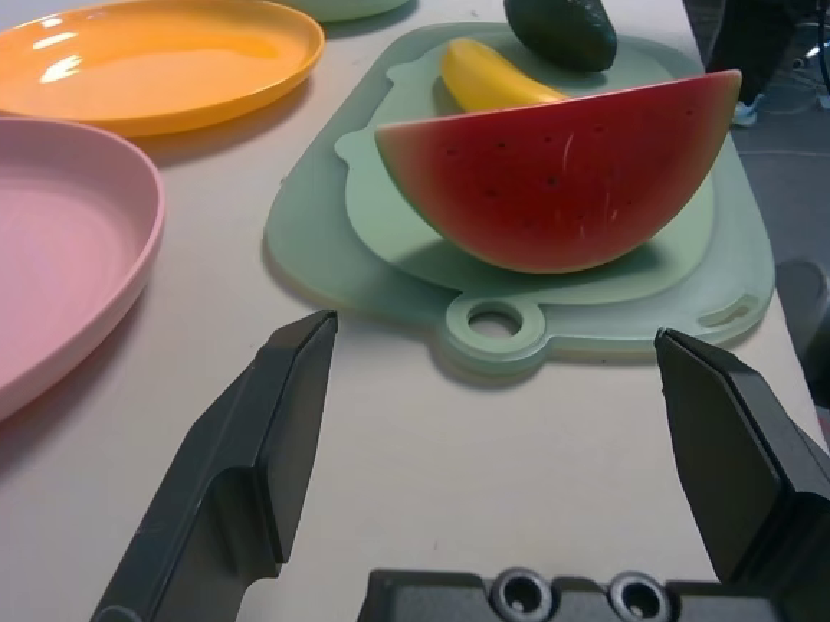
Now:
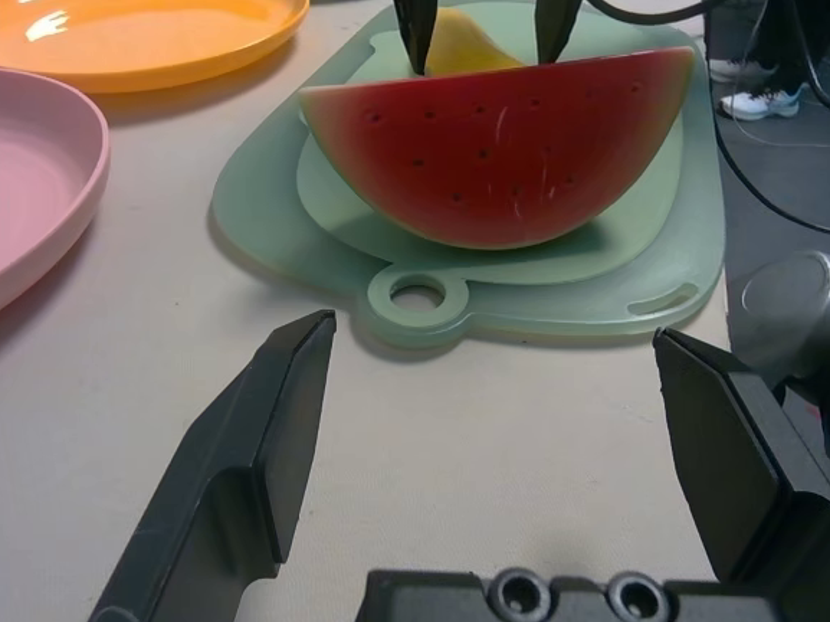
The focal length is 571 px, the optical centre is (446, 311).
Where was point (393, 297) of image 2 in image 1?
[470, 325]
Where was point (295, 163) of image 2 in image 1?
[340, 198]
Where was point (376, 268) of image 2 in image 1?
[449, 297]
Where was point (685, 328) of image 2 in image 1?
[751, 338]
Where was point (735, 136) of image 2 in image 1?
hidden
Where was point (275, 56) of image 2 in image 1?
[292, 94]
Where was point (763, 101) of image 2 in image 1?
hidden
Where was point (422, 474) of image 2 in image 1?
[533, 498]
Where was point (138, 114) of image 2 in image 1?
[170, 157]
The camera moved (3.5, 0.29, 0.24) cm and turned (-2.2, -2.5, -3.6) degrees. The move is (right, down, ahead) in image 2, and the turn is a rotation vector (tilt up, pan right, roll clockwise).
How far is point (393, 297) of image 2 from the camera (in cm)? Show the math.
Match in image 1: (470, 325)
Lens distortion: small
With the camera's turn undone = (470, 325) rotated by (2.2, 2.5, 3.6) degrees = (495, 305)
Shift in x = 495 - 393 = 102 px
Pixels from centre = 495 - 446 = 49 px
Depth = (focal length · move right - pixels from centre · move ahead) / shift = (571 · 3.5 - 49 · 0.24) / 102 = (1998.5 - 11.76) / 102 = 1986.74 / 102 = 19.5 cm
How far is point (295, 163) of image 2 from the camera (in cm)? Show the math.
Match in image 1: (340, 198)
Lens distortion: small
With the camera's turn undone = (340, 198) rotated by (2.2, 2.5, 3.6) degrees = (373, 170)
Shift in x = 373 - 295 = 78 px
Pixels from centre = 373 - 446 = -73 px
Depth = (focal length · move right - pixels from centre · move ahead) / shift = (571 · 3.5 - (-73) · 0.24) / 78 = (1998.5 - (-17.52)) / 78 = 2016.02 / 78 = 25.8 cm
